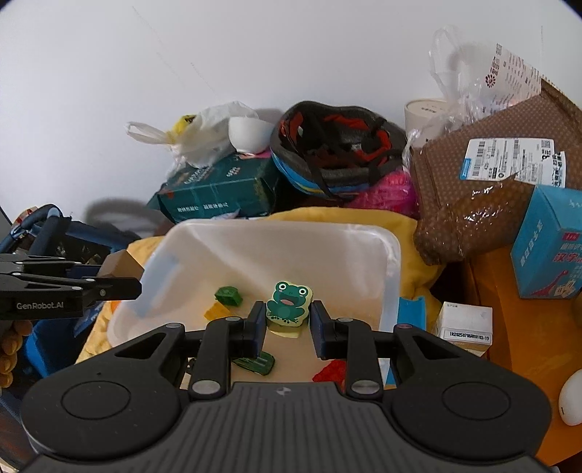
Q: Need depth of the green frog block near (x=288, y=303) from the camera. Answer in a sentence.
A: The estimated depth of the green frog block near (x=288, y=303) from the camera is 5.3 inches.
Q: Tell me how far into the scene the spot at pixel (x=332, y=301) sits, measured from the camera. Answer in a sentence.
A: In camera coordinates, the spot at pixel (x=332, y=301) has a depth of 13.4 inches.
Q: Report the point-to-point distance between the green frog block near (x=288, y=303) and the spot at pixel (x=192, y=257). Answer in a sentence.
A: In the real scene, the green frog block near (x=288, y=303) and the spot at pixel (x=192, y=257) are separated by 9.9 inches, point to point.
